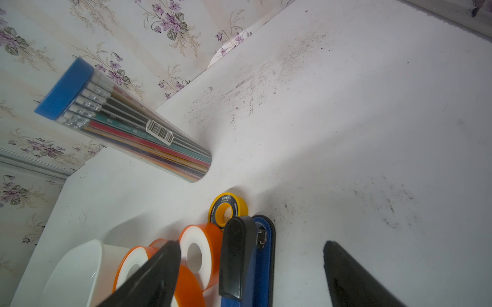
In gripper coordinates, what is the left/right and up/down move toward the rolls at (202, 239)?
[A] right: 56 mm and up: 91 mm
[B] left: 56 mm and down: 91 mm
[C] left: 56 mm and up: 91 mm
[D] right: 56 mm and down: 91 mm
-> [B]
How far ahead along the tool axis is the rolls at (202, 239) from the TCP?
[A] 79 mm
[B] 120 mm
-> [A]
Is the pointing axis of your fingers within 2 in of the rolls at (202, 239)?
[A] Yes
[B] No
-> [B]
